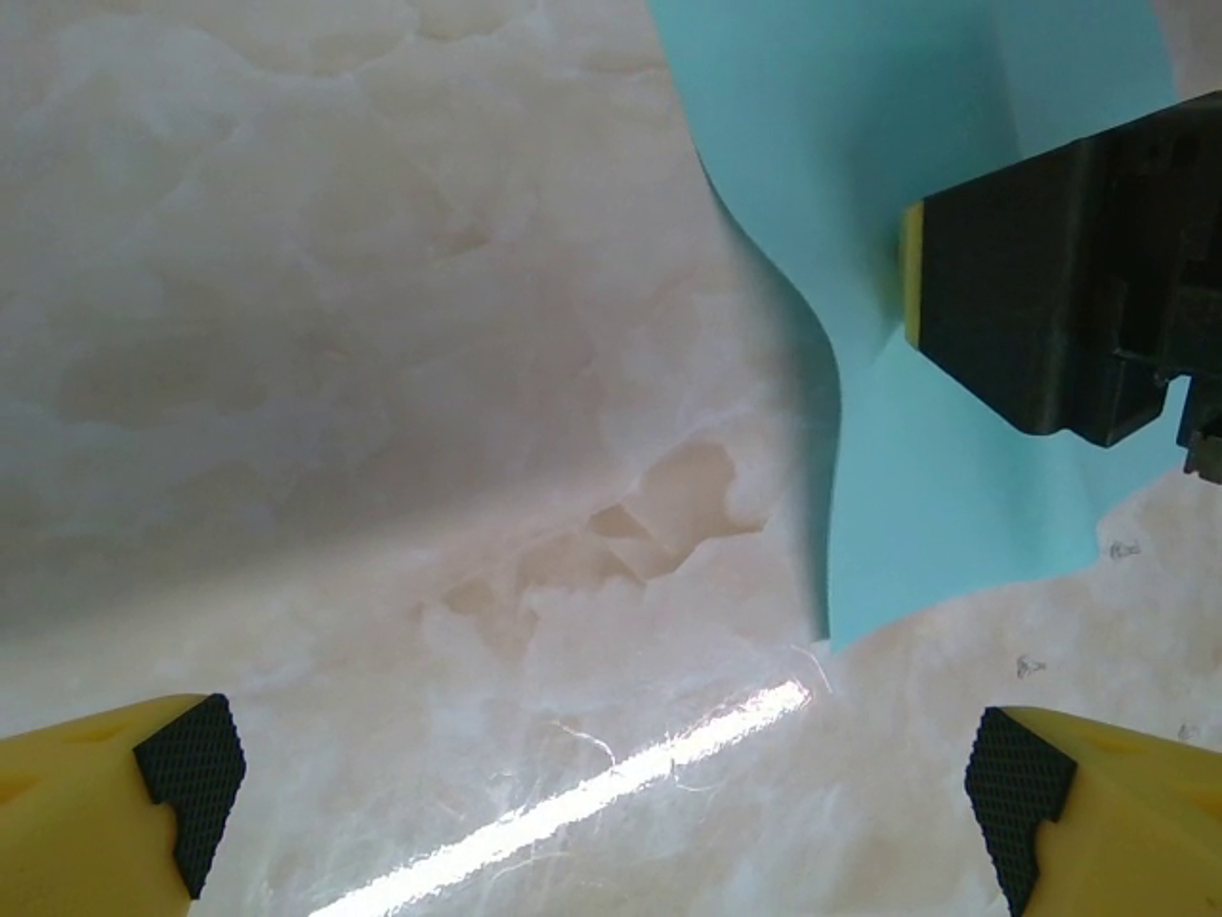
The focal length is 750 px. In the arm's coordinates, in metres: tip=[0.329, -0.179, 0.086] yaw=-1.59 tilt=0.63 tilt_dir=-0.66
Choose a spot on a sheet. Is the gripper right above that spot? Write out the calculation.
Sheet: pixel (917, 478)
Where the gripper would land: (466, 636)
Offset right in the image: about 0.125 m
Offset up in the image: about 0.035 m
Image right, in the arm's axes = (cos(yaw), sin(yaw)) = (cos(-1.59), sin(-1.59)) = (-0.019, -1.000)
Image up, in the arm's axes = (-sin(yaw), cos(yaw)) = (1.000, -0.019)
Move = offset right * image right + offset up * image up = 0.125 * (-0.019, -1.000) + 0.035 * (1.000, -0.019) = (0.033, -0.126) m
Goal = tip + move = (0.329, -0.179) + (0.033, -0.126) = (0.362, -0.305) m
Length of the move = sqrt(0.033^2 + (-0.126)^2) = 0.130 m
Lined up (within 0.02 m)? 0.130 >= 0.02, so no
